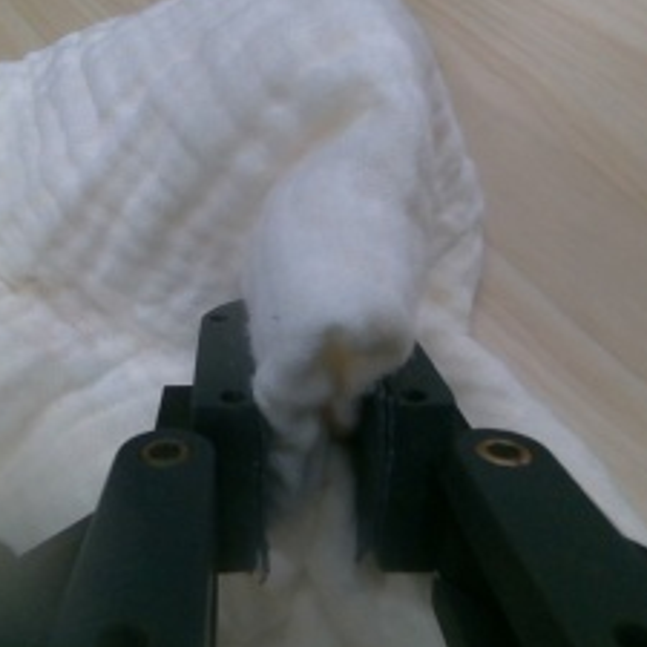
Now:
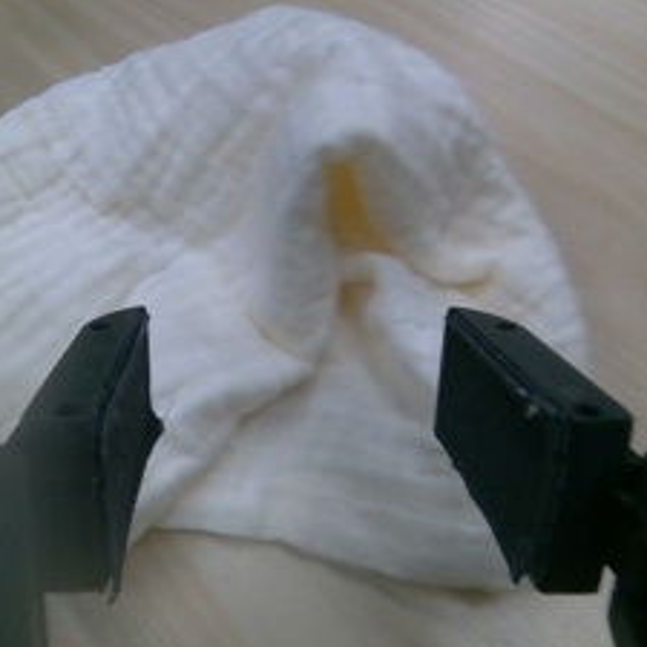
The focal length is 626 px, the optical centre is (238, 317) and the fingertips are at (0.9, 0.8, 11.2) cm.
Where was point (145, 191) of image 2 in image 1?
[69, 272]
